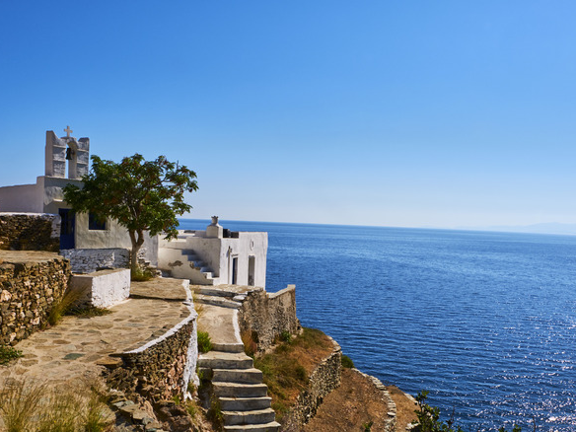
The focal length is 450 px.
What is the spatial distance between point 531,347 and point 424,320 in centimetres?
848

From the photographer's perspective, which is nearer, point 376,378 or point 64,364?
point 64,364

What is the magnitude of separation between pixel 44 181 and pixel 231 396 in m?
11.2

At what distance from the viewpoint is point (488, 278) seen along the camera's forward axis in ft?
238

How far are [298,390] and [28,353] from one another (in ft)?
32.2

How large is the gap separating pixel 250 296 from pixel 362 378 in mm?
8188

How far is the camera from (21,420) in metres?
4.91

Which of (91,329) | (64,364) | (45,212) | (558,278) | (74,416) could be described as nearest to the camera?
(74,416)

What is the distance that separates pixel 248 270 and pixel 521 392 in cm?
1623

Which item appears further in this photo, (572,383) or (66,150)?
(572,383)

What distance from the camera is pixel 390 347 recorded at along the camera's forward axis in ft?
102

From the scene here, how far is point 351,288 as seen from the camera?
54556mm

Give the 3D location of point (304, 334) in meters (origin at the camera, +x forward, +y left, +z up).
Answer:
(23.54, -0.83, -6.20)

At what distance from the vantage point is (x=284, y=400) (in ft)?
45.6

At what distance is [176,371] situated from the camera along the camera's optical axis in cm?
907

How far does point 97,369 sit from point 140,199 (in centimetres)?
1099

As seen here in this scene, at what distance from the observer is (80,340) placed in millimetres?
8410

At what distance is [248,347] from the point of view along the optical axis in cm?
1534

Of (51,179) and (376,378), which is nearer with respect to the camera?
(51,179)

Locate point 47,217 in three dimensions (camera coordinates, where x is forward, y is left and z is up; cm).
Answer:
(1450, 790, -5)

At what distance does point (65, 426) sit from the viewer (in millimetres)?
5025

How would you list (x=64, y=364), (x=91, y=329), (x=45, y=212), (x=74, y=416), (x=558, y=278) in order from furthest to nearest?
(x=558, y=278) → (x=45, y=212) → (x=91, y=329) → (x=64, y=364) → (x=74, y=416)

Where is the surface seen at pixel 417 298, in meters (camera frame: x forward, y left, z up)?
(50.05, -14.15, -9.04)
